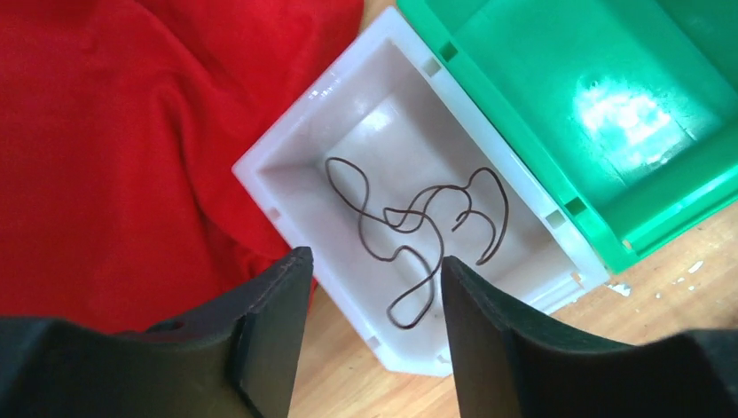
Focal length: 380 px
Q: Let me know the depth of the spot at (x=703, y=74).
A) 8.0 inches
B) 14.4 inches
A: A
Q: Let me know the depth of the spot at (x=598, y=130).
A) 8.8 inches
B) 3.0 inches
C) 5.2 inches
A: A
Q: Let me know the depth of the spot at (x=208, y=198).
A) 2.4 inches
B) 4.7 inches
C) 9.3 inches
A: C
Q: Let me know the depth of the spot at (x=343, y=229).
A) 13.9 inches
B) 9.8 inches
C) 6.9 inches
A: B
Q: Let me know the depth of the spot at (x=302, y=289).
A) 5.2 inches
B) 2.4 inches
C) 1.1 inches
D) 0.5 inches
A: A
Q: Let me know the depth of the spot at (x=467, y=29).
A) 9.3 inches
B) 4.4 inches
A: A
